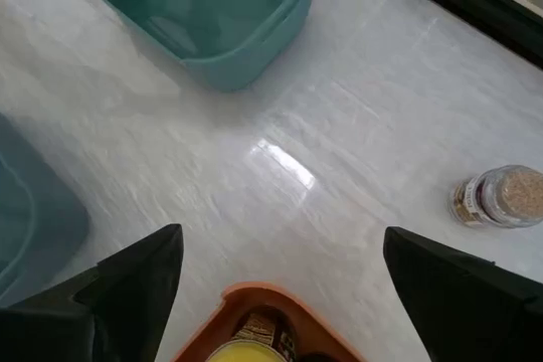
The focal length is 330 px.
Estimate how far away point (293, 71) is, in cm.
29.2
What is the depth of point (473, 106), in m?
0.27
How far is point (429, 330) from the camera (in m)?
0.08
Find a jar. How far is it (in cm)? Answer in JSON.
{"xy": [506, 199], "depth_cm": 20.0}
